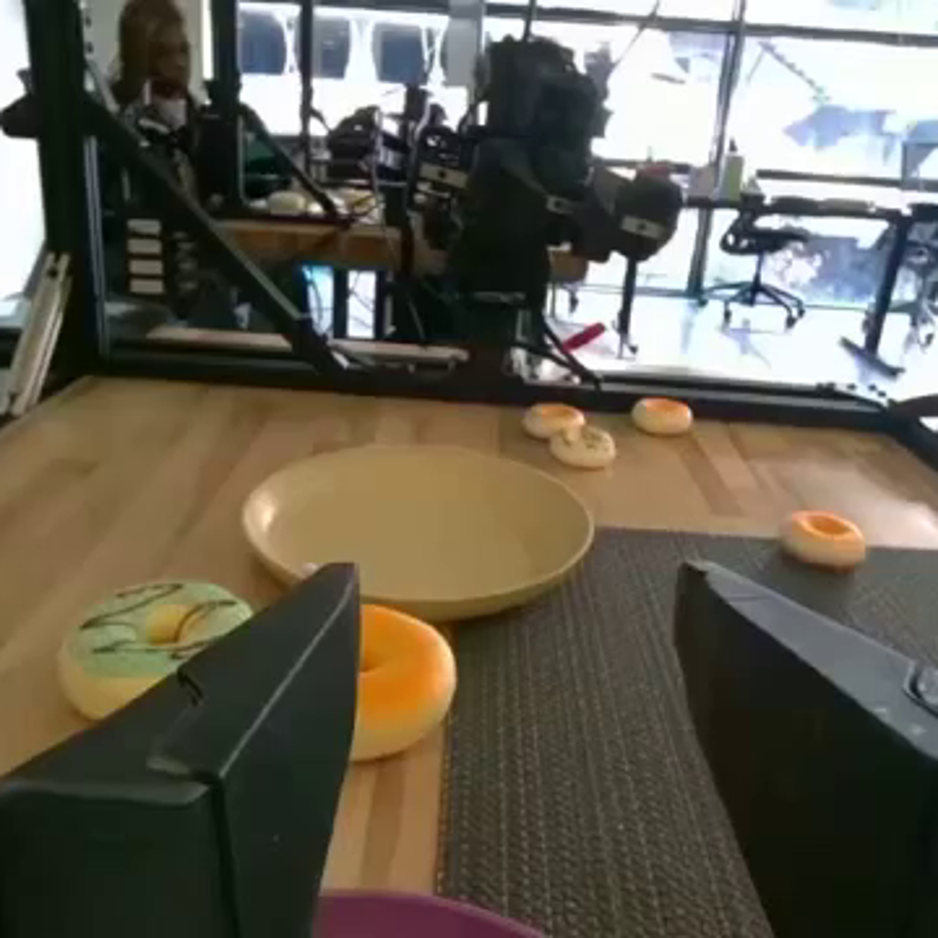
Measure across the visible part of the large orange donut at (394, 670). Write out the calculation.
True span ≈ 5.8 cm
Edges: (401, 751), (410, 616)
Apparent span = √((410 - 401)² + (751 - 616)²) = 135 px
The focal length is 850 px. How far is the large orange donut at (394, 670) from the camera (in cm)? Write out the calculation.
Distance from the camera = focal length × true span / apparent span = 850 × 5.8 / 135 = 36.5 cm
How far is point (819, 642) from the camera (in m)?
0.08
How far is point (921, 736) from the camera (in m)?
0.07
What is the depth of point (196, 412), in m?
0.69
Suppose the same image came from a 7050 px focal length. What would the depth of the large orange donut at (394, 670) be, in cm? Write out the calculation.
Distance from the camera = focal length × true span / apparent span = 7050 × 5.8 / 135 = 302.9 cm
